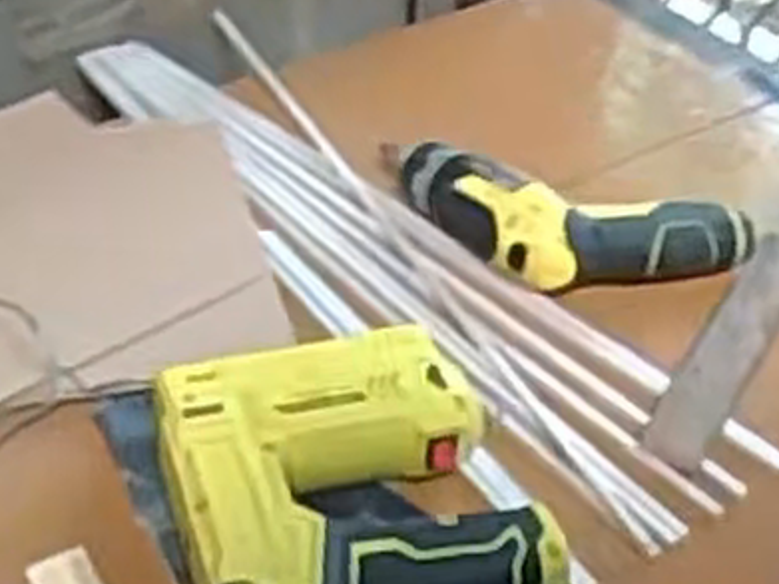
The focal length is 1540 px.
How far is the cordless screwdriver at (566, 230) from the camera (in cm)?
85.3
